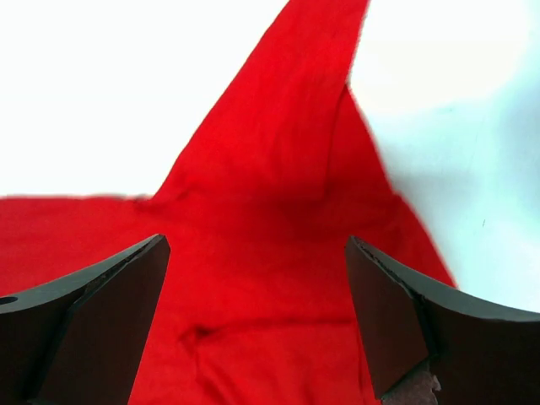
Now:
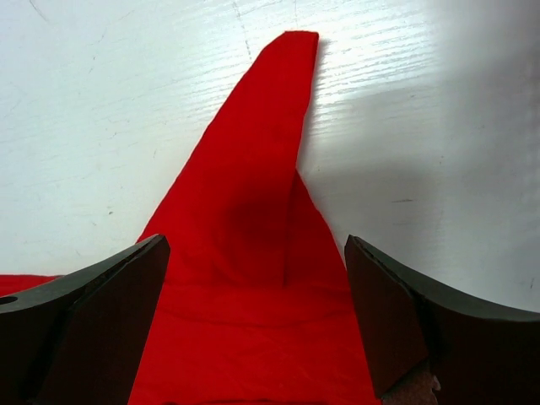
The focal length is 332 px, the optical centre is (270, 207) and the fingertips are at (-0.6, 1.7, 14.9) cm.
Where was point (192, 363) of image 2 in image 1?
[223, 282]
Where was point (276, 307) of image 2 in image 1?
[315, 219]
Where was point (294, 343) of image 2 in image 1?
[329, 258]
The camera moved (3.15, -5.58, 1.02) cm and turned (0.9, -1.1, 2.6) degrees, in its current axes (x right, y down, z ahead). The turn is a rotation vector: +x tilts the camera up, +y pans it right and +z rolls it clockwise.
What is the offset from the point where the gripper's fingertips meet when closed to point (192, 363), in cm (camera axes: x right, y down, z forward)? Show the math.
Match in image 1: (223, 282)
Lens distortion: small
Without the rotation = (223, 282) rotated by (-0.9, 1.1, -2.6) degrees = (233, 289)
Parallax in y = 289 - 363 = -74 px
Pixels from centre = 289 - 207 = 82 px
Depth = (focal length * move down - pixels from centre * move ahead) / parallax = (332 * (-5.58) - 82 * 1.02) / (-74) = (-1852.56 - 83.64) / (-74) = -1936.2 / (-74) = 26.2 cm
Right of the camera ≈ -6.2 cm
Down from the camera ≈ 12.4 cm
From the fingertips = (right, down, depth) - fingertips = (-6.2, 12.4, 26.2) - (-0.6, 1.7, 14.9) = (-5.6, 10.7, 11.3) cm
Between the fingers? no
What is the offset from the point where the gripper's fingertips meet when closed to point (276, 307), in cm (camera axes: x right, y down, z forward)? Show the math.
Match in image 1: (315, 219)
Lens distortion: small
Without the rotation = (315, 219) rotated by (-0.9, 1.1, -2.6) degrees = (322, 222)
Parallax in y = 222 - 307 = -85 px
Pixels from centre = 222 - 207 = 15 px
Depth = (focal length * move down - pixels from centre * move ahead) / parallax = (332 * (-5.58) - 15 * 1.02) / (-85) = (-1852.56 - 15.3) / (-85) = -1867.86 / (-85) = 22.0 cm
Right of the camera = (x - centre x) * depth / focal length = (276 - 270) * 22.0 / 332 = 0.4 cm
Down from the camera = (y - centre y) * depth / focal length = (307 - 207) * 22.0 / 332 = 6.6 cm
From the fingertips = (right, down, depth) - fingertips = (0.4, 6.6, 22.0) - (-0.6, 1.7, 14.9) = (1.0, 4.9, 7.1) cm
Between the fingers? no
